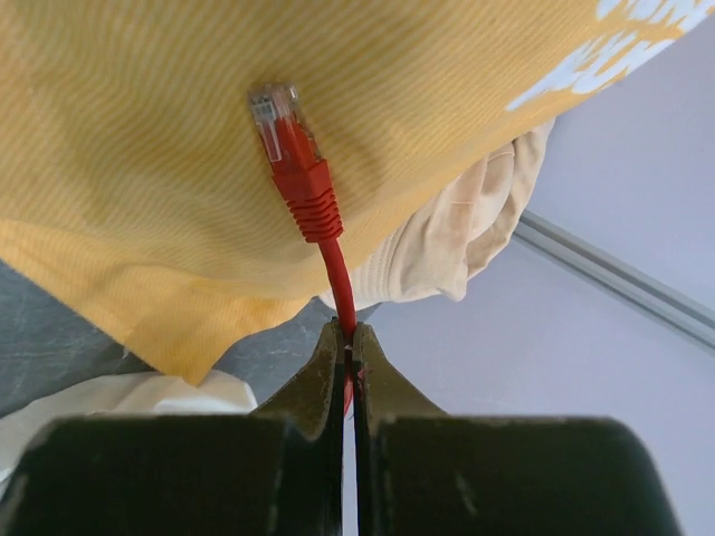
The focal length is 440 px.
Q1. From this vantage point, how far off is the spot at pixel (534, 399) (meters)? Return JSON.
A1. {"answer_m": 0.444}

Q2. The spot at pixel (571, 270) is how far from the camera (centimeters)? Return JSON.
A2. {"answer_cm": 50.7}

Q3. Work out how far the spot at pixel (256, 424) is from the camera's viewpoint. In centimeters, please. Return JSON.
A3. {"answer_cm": 3.4}

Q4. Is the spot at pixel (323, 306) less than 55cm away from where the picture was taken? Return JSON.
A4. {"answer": true}

